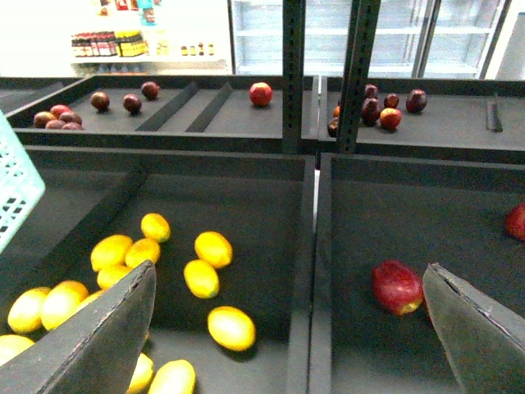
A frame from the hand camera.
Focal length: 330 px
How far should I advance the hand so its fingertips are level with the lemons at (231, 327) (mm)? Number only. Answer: 257
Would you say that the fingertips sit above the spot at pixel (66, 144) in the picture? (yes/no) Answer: No.
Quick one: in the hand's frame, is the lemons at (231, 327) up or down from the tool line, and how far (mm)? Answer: 345 down
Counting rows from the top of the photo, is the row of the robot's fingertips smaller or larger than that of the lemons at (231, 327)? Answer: Smaller.
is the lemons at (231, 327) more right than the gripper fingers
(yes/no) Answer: No.
